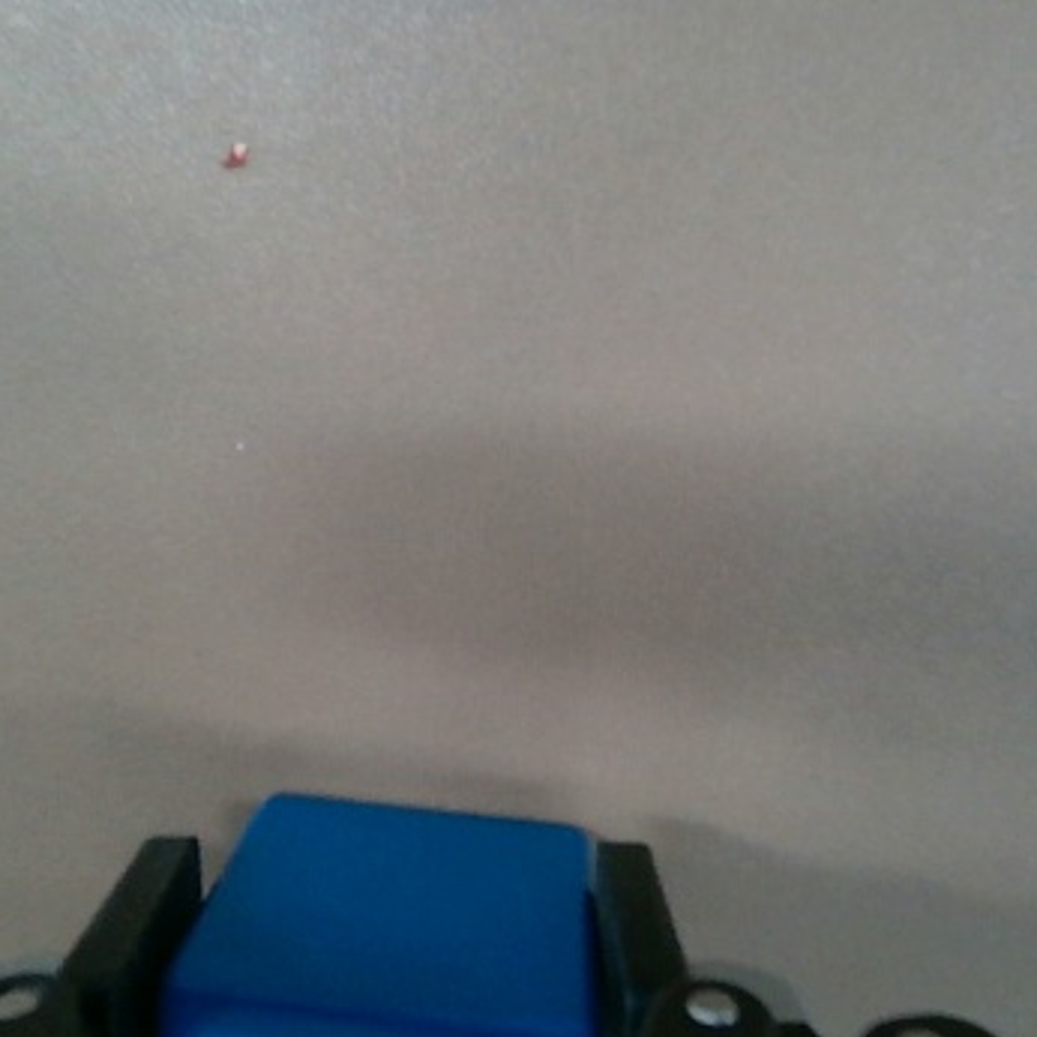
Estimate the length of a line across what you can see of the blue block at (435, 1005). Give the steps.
Physical size ≈ 4.7 cm
Edge pixels: (166, 993), (594, 1013)
Apparent size = √((594 - 166)² + (1013 - 993)²) = 428 px
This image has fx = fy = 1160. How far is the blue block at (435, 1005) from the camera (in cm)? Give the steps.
Depth = focal length × physical size / apparent size = 1160 × 4.7 / 428 = 12.7 cm
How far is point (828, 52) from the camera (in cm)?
14.9
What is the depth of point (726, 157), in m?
0.152
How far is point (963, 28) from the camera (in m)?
0.147
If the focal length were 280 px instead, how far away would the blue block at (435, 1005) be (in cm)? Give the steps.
Depth = focal length × physical size / apparent size = 280 × 4.7 / 428 = 3.1 cm
